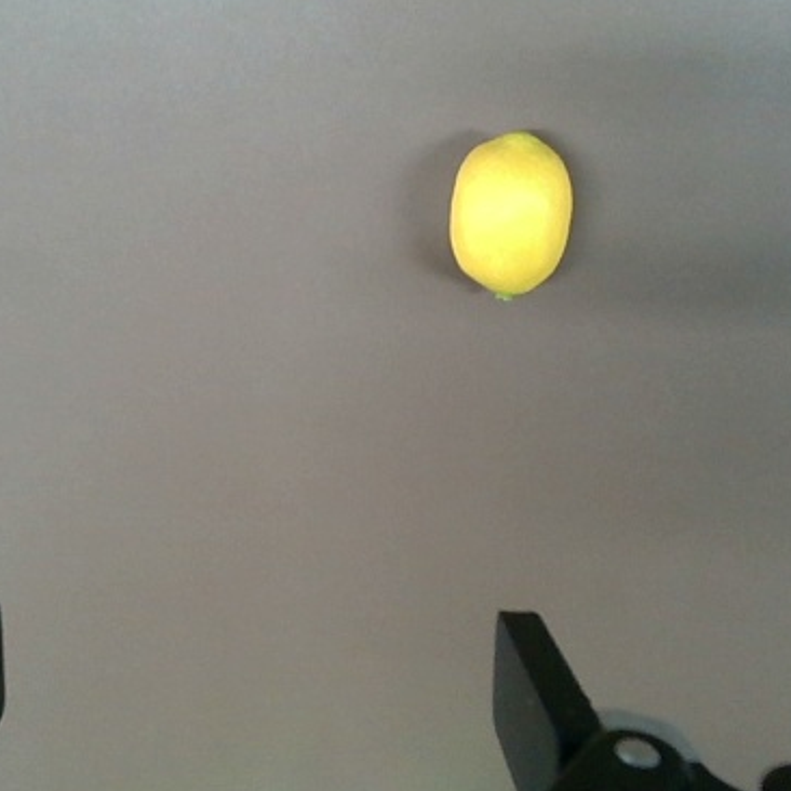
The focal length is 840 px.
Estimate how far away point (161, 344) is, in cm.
53.3
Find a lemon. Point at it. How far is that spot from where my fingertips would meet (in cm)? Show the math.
Where the fingertips would meet: pixel (250, 652), depth: about 16.4 cm
Lemon: pixel (515, 197), depth: about 42.0 cm
Forward = object depth - fingertip depth = 42.0 - 16.4 = 25.6 cm
Right of the fingertips: about 11.7 cm
Down from the fingertips: about -13.1 cm
Straight-line distance = sqrt(forward^2 + right^2 + down^2) = sqrt(25.6^2 + 11.7^2 + (-13.1)^2) = 31.0 cm
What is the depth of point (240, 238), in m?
0.502
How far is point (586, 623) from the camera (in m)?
0.571
